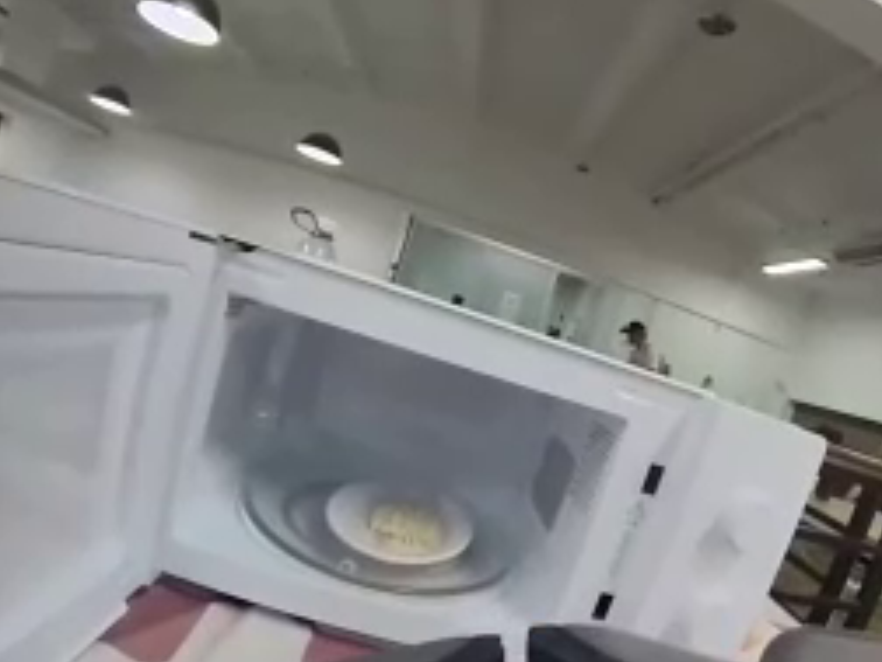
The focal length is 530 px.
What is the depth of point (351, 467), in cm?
56.2
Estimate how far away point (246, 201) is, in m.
3.945
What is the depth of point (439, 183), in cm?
411.0
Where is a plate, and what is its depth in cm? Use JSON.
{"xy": [355, 509], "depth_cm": 43.8}
